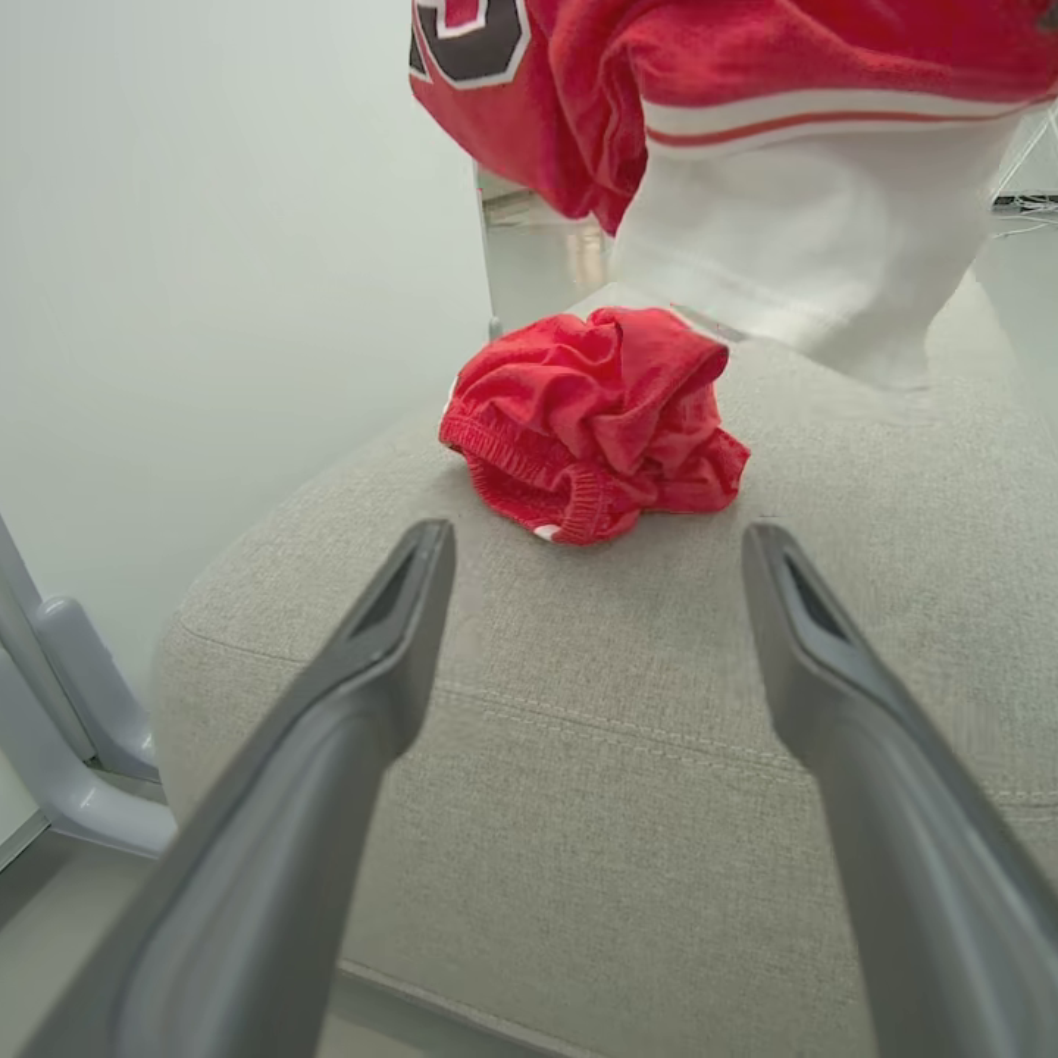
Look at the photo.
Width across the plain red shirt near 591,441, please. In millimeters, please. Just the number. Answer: 147
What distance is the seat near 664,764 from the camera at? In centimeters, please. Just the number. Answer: 30.2
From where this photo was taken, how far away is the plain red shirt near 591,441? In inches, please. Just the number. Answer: 14.4
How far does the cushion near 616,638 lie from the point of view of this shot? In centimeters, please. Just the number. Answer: 33.6
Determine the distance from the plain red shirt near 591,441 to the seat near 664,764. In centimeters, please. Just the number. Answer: 15.8
